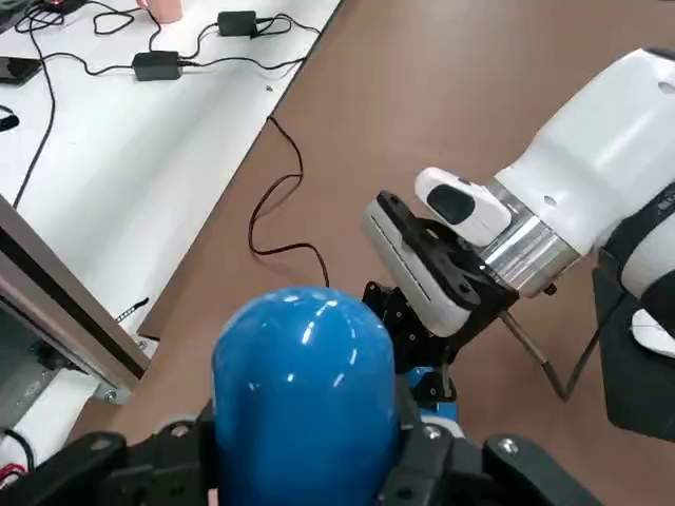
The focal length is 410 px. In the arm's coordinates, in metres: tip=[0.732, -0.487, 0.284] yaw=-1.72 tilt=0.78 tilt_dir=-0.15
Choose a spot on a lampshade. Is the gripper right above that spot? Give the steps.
Lampshade: at (300, 389)
Going straight down, the gripper lands at: (318, 391)
Error right in the image ~ -0.001 m
Error up in the image ~ -0.020 m
Image right, in the arm's axes = (cos(yaw), sin(yaw)) = (cos(-1.72), sin(-1.72)) = (-0.149, -0.989)
Image up, in the arm's axes = (-sin(yaw), cos(yaw)) = (0.989, -0.149)
Move = error right * image right + error up * image up = -0.001 * (-0.149, -0.989) + (-0.020) * (0.989, -0.149) = (-0.020, 0.004) m
New position = tip + move = (0.732, -0.487) + (-0.020, 0.004) = (0.712, -0.483) m
Distance to move = sqrt((-0.020)**2 + 0.004**2) = 0.02040 m
Lined up (within 0.02 m)? 0.02040 >= 0.02, so no
